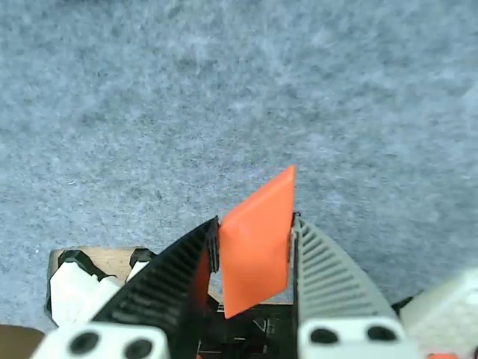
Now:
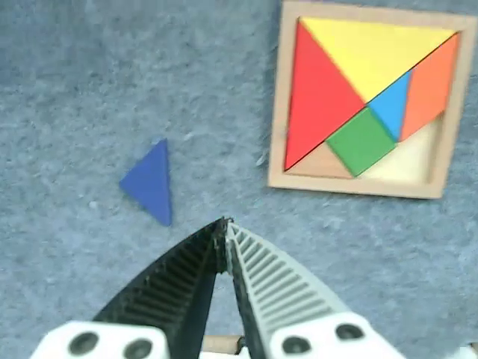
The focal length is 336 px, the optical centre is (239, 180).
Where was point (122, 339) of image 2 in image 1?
on the gripper
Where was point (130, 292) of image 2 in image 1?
on the gripper
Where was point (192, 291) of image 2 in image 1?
on the gripper
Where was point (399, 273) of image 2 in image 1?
[352, 142]
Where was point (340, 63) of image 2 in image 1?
out of view
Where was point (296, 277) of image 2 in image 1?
on the gripper
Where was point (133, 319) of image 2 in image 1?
on the gripper
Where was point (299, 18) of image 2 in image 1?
out of view
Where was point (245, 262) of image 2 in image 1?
on the gripper
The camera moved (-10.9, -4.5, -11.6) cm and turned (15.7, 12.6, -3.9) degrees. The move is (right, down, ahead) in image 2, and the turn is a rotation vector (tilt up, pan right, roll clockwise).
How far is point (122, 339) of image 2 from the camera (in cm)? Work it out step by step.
Match in image 1: it moves with the camera, so can't triangulate
Depth by eye ≈ 7.2 cm
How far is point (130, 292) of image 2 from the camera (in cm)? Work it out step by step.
Match in image 1: it moves with the camera, so can't triangulate
Depth by eye ≈ 8.9 cm
